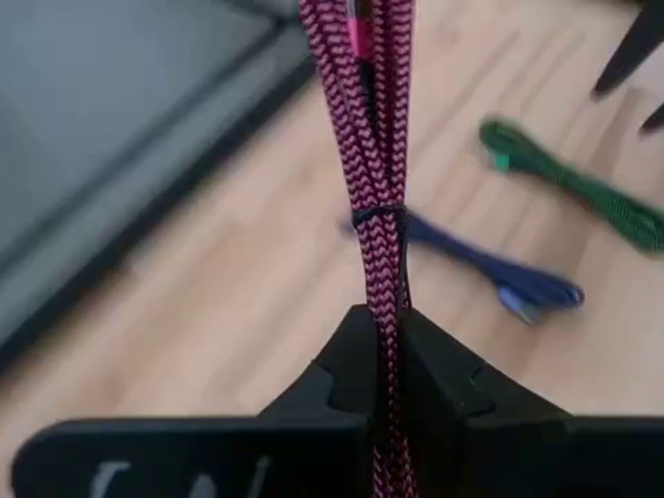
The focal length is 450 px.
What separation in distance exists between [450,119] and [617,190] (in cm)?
14.2

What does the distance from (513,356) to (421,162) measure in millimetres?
167

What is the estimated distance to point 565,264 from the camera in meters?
0.303

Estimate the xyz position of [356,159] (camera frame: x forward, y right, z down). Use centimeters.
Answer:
(9.3, 0.5, -1.8)

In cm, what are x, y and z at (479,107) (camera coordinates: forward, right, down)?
(38.6, 12.9, -12.4)

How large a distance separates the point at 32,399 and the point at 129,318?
75 mm

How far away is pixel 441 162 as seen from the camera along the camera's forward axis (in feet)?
1.178

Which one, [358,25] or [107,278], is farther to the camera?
[107,278]

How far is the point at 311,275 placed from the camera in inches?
12.51

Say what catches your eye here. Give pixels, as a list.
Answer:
- doubled pink cable (374, 208)

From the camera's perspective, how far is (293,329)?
299 mm

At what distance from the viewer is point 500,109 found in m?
0.382

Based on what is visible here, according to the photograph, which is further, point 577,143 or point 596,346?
point 577,143

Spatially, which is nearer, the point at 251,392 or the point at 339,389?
the point at 339,389

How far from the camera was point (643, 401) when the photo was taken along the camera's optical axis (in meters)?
0.255

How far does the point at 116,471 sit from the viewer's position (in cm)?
3.6

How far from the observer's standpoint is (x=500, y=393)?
0.064 meters

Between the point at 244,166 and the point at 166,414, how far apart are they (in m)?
0.199
